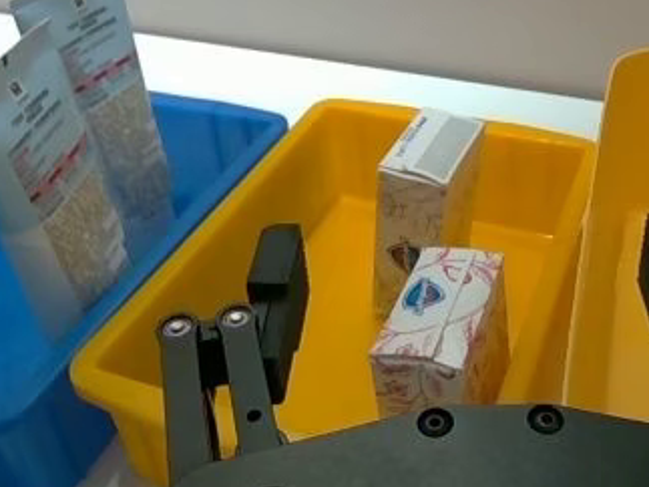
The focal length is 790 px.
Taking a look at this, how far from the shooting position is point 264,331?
166mm

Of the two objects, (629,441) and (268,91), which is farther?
(268,91)

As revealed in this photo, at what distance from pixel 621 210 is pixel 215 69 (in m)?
0.366

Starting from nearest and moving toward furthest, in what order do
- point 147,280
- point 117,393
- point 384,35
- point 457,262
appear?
point 457,262, point 117,393, point 147,280, point 384,35

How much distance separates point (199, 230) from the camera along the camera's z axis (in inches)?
15.97

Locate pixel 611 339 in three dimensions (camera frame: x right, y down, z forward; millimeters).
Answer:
(151, 51, 407)

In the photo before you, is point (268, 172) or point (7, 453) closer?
point (7, 453)

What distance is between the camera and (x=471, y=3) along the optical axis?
56.7 centimetres

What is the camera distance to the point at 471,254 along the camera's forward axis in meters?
0.294

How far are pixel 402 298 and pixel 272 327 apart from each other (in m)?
0.124

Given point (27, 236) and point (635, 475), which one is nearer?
point (635, 475)

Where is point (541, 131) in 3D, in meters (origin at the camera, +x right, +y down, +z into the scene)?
(0.124, -0.064, 0.437)

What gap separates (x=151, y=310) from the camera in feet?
1.214

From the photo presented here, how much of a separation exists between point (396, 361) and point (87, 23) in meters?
0.233

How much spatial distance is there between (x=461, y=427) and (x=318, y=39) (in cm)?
56.7

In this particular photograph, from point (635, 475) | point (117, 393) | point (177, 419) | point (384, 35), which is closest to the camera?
point (635, 475)

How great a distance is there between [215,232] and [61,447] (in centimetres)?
11.5

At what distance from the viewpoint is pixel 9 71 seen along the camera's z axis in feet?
1.117

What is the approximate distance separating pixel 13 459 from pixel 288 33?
41.9 cm

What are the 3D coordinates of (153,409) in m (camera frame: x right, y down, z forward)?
(-0.064, 0.062, 0.323)

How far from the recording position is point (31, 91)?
13.81 inches

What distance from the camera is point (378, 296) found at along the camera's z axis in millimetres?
409

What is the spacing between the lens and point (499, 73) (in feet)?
1.961
